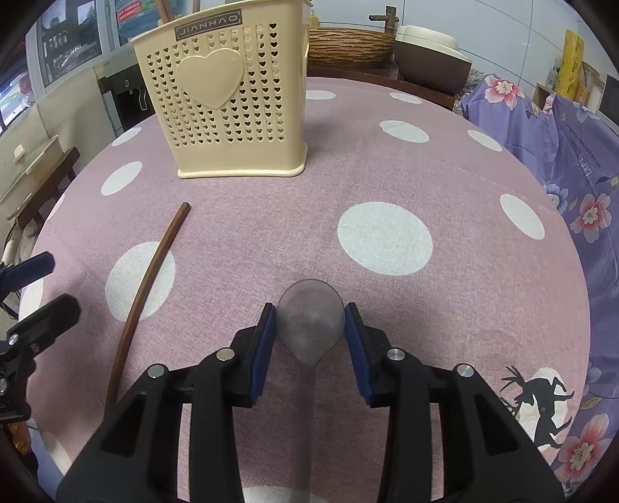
| deeper of the surface at <178, 142> and the surface at <118, 339> | The surface at <178, 142> |
| estimated depth of the surface at <205, 300> | 13.3 centimetres |
| the surface at <193, 245> or the surface at <325, 156> farther away | The surface at <325, 156> |
| spatial distance the surface at <204, 67> to the surface at <118, 339> | 19.8 centimetres |
| lens-to-surface at <262, 221> distance | 17.2 centimetres |
| the surface at <204, 67> range from camera | 12.1 centimetres |
| d(the surface at <193, 245>, the surface at <205, 300>) | 4.8 centimetres |
